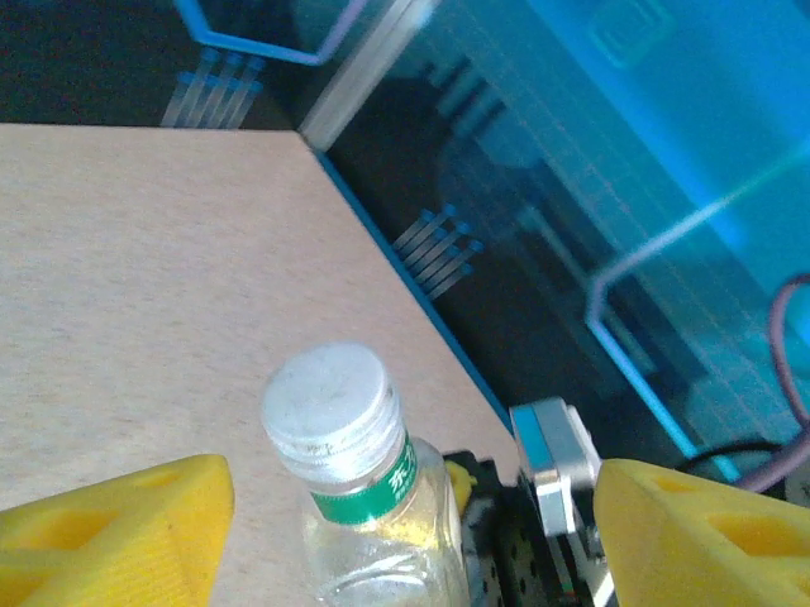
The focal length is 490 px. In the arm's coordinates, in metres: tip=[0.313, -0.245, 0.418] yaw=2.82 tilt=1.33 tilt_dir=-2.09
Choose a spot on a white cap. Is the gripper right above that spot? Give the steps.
White cap: at (332, 410)
Spot straight below the gripper: below the image
Offset right in the image ≈ 0.000 m
Offset up in the image ≈ 0.034 m
Image right, in the arm's axes = (cos(yaw), sin(yaw)) = (cos(2.82), sin(2.82)) = (-0.949, 0.316)
Image up, in the arm's axes = (-sin(yaw), cos(yaw)) = (-0.316, -0.949)
Move = offset right * image right + offset up * image up = 0.000 * (-0.949, 0.316) + 0.034 * (-0.316, -0.949) = (-0.011, -0.032) m
Target = tip + move = (0.313, -0.245) + (-0.011, -0.032) = (0.302, -0.277) m
Length of the move = sqrt((-0.011)^2 + (-0.032)^2) = 0.034 m
Lined up (within 0.02 m)? 0.034 >= 0.02, so no
